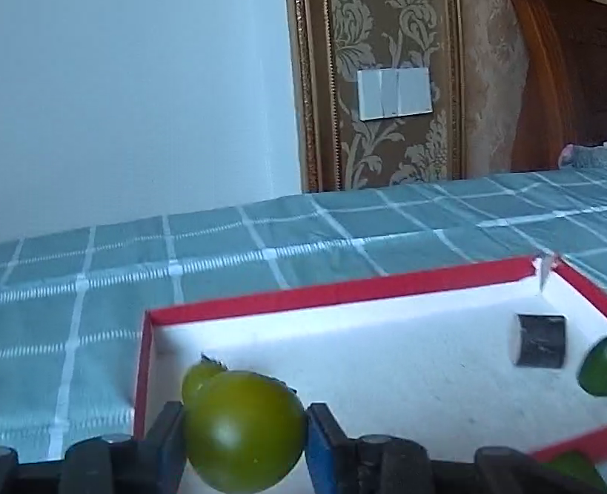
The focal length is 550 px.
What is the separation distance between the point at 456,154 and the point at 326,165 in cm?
33.2

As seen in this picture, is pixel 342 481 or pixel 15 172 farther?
pixel 15 172

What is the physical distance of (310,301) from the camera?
38.4 centimetres

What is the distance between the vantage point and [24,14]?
2.240 ft

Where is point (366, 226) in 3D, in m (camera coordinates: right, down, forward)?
(0.067, -0.022, 0.591)

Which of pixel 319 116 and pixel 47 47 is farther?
pixel 319 116

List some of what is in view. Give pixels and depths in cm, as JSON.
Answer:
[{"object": "green tomato", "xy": [246, 429], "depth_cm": 13.0}, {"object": "red tray", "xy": [420, 282], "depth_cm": 39.9}]

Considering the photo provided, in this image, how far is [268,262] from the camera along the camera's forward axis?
1.695 ft

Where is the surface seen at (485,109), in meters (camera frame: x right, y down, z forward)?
(0.422, -0.317, 1.199)

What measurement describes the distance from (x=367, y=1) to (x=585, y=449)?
0.841 meters

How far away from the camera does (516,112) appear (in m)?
1.269

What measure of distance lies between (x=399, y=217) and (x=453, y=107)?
1.793 ft

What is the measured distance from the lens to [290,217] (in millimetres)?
627

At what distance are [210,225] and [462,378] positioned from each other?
0.365 metres

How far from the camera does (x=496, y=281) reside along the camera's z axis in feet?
1.355

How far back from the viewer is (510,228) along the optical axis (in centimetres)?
57.4

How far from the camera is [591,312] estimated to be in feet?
1.199

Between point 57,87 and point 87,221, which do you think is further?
point 87,221
